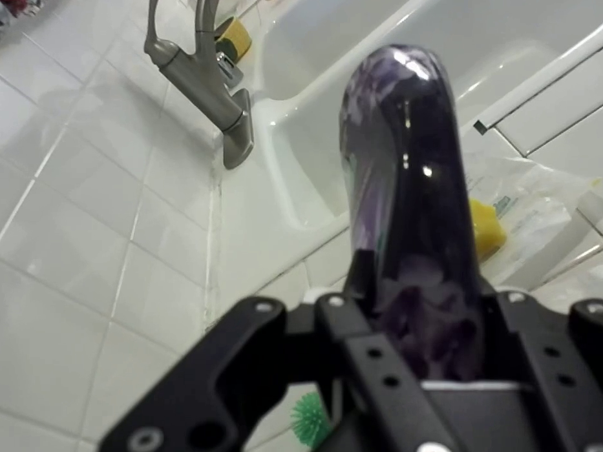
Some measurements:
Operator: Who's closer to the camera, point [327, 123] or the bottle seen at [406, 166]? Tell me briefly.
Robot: The bottle seen at [406, 166], it seems.
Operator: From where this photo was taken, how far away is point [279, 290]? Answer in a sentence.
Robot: The camera is 0.504 m from point [279, 290].
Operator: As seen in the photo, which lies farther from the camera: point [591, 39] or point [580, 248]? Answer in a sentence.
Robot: That would be point [591, 39].
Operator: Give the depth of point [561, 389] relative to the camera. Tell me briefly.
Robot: 0.084 m or so.
